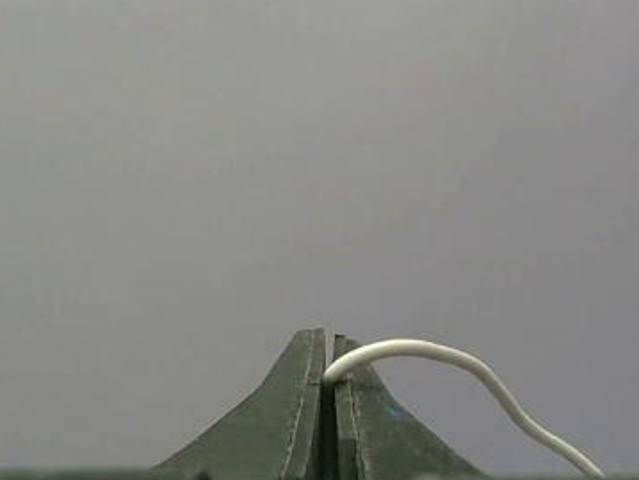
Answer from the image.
The surface at column 244, row 233 is at a depth of 56.1 centimetres.
The range offset of the surface at column 412, row 205 beyond the surface at column 34, row 305 is 10.3 centimetres.
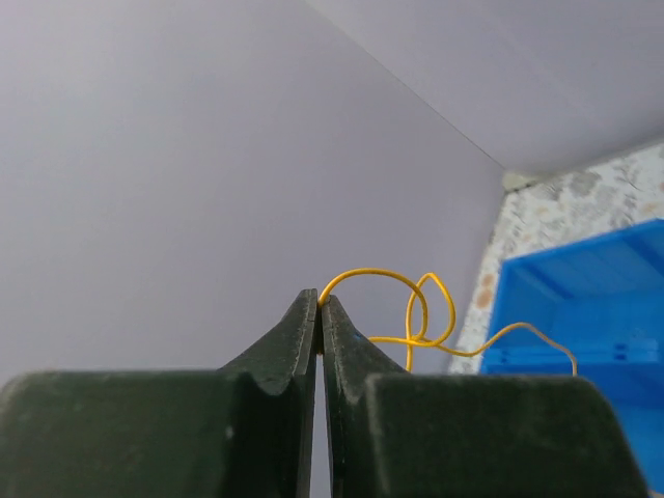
The surface at column 529, row 191 is at a depth of 81.1 centimetres.
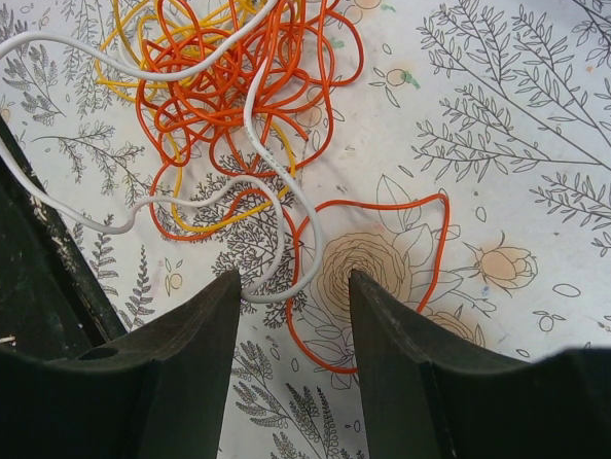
The surface at column 387, row 369 is at a depth of 8.7 centimetres.
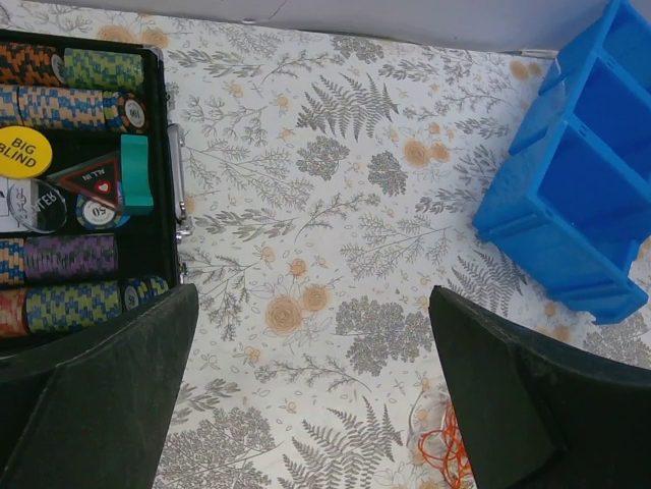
The surface at column 619, row 80 is at a depth of 56.6 centimetres.
